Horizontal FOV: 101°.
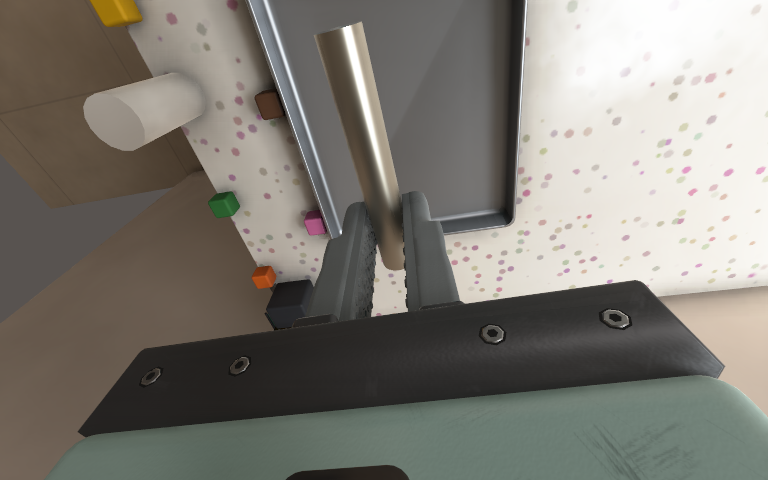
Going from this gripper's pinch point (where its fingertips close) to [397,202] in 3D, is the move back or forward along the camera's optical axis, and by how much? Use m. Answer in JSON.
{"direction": "back", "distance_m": 0.018}

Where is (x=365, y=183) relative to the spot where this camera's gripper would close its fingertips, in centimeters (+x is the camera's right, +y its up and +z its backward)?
(-1.0, 1.1, 2.5)

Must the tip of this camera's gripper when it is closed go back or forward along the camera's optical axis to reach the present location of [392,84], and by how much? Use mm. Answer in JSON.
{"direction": "forward", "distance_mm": 130}

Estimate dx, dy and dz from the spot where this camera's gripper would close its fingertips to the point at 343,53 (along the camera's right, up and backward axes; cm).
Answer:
(-1.5, 4.6, 5.4)

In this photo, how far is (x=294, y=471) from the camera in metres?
0.045

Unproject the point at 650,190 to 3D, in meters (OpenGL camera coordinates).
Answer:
(0.286, 0.053, -0.339)

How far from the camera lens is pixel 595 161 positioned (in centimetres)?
32.2

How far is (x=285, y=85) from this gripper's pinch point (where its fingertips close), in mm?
193

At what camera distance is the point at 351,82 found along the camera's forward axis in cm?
10.3

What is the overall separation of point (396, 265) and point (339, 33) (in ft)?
0.314

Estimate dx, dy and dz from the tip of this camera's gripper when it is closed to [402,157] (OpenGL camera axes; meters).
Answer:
(0.016, 0.072, -0.169)

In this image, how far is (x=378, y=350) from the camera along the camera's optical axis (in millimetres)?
60

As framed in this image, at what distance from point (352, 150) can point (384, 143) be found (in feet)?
0.041

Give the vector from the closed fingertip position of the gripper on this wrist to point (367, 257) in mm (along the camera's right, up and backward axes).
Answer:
(-9, -19, 29)

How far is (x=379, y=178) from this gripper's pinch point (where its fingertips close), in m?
0.031

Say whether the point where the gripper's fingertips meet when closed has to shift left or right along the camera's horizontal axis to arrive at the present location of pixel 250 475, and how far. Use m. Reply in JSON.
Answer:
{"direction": "left", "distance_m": 0.022}

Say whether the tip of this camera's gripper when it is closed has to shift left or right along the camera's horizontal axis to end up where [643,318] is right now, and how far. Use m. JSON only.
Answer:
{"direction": "right", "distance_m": 0.042}

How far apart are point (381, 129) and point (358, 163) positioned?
1.5 centimetres

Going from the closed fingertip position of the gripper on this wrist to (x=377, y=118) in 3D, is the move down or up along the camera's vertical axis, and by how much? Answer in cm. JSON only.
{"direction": "up", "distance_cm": 3.1}

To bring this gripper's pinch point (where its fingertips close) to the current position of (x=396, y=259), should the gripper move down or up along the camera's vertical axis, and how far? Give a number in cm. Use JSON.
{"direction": "down", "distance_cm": 2.1}
